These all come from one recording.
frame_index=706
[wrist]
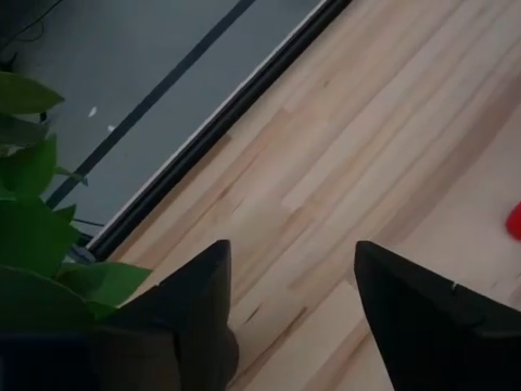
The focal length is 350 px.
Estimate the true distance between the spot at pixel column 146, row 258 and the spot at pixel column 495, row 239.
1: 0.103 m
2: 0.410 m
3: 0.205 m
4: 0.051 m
2: 0.410 m
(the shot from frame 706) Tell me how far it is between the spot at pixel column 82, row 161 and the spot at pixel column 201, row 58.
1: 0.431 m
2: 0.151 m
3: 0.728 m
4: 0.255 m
3: 0.728 m
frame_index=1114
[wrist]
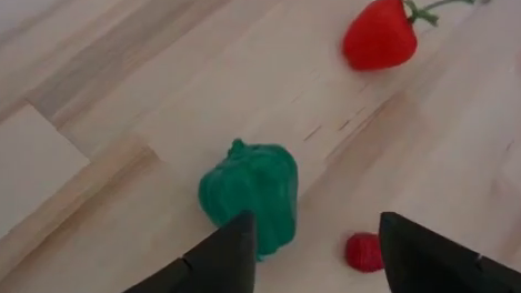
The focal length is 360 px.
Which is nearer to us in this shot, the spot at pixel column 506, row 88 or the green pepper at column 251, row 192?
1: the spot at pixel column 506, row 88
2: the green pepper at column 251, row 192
2: the green pepper at column 251, row 192
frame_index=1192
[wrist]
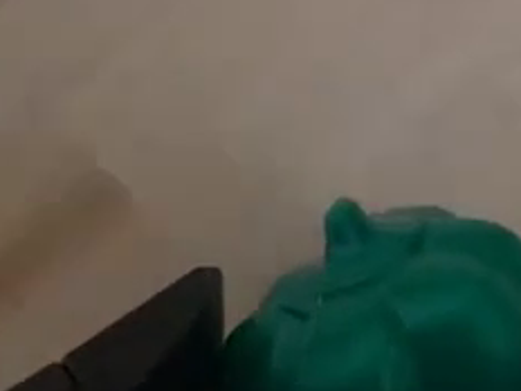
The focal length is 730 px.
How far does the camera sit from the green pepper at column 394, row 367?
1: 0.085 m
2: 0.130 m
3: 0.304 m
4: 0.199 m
1: 0.085 m
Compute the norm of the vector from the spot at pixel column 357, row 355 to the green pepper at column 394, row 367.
0.004 m
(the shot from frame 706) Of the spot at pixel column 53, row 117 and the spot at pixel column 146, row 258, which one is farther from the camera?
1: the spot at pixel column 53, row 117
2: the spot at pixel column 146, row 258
1: the spot at pixel column 53, row 117
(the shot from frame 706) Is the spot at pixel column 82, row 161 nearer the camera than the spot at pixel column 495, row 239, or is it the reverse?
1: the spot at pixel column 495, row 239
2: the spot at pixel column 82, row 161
1: the spot at pixel column 495, row 239
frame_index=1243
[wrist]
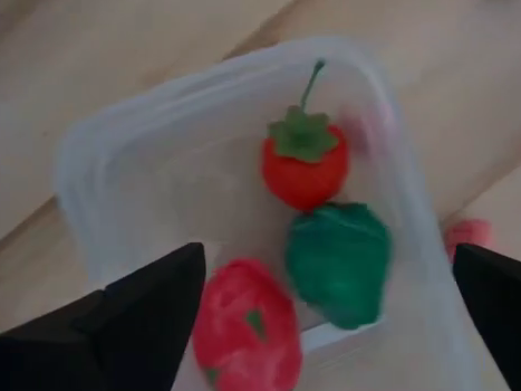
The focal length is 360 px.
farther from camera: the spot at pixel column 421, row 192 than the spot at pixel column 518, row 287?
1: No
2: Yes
2: Yes
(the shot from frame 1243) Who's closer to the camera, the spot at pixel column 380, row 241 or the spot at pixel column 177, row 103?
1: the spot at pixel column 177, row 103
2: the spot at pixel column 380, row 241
2: the spot at pixel column 380, row 241
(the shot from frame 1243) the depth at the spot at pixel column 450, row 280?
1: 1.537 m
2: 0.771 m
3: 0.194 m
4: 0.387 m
3: 0.194 m
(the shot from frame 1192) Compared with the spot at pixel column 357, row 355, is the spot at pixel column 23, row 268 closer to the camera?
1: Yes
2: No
2: No
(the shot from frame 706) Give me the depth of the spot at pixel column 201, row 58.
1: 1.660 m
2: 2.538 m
1: 1.660 m
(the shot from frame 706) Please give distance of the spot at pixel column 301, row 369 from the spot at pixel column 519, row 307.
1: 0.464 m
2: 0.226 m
2: 0.226 m
